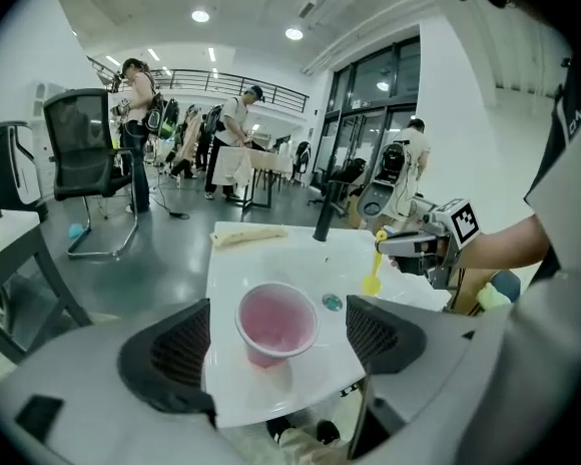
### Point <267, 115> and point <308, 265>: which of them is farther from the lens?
point <267, 115>

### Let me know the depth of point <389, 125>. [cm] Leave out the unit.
260

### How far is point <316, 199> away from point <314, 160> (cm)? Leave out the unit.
277

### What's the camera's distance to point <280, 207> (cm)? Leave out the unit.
237

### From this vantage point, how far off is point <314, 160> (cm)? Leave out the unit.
515

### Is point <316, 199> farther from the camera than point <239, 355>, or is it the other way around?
point <316, 199>

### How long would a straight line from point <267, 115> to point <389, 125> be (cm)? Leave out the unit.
418

